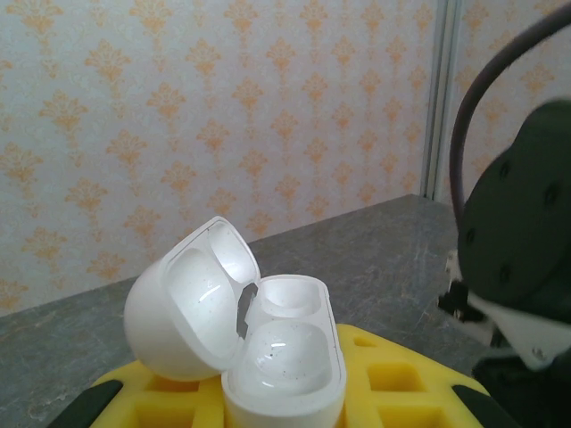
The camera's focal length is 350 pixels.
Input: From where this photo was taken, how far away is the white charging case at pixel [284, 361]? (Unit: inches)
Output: approximately 2.5 inches
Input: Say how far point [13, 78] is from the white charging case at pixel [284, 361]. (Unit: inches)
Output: approximately 22.1 inches
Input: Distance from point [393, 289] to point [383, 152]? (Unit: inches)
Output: approximately 15.5 inches
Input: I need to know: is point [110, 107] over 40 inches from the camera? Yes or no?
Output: no
